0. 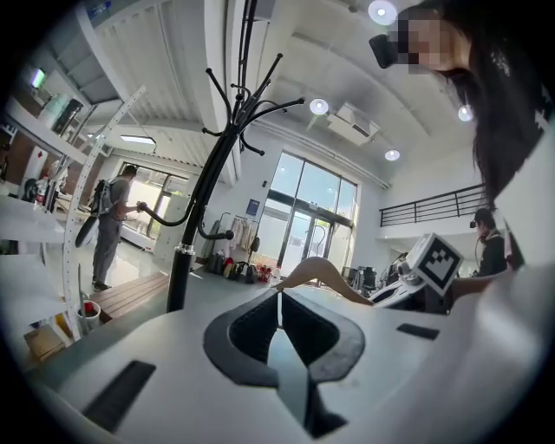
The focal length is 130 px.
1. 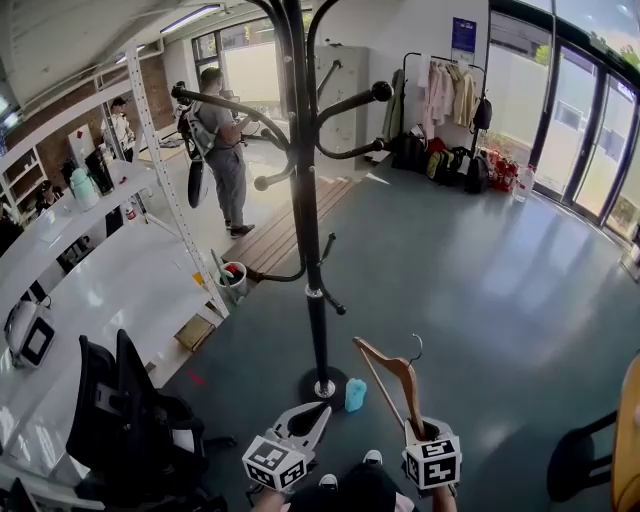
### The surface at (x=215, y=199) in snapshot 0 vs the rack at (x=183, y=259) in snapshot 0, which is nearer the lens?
Looks like the rack at (x=183, y=259) in snapshot 0.

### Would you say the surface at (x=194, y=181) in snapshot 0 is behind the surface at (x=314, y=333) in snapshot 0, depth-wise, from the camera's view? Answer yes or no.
Yes.

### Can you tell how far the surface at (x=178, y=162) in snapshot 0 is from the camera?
Estimated at 329 centimetres.

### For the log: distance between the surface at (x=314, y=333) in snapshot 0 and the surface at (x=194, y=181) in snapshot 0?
Around 435 centimetres, point to point.

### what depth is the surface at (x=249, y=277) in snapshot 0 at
Roughly 304 centimetres.

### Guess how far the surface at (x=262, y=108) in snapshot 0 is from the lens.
Approximately 335 centimetres.

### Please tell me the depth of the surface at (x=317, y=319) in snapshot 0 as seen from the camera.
Somewhere near 6 centimetres.

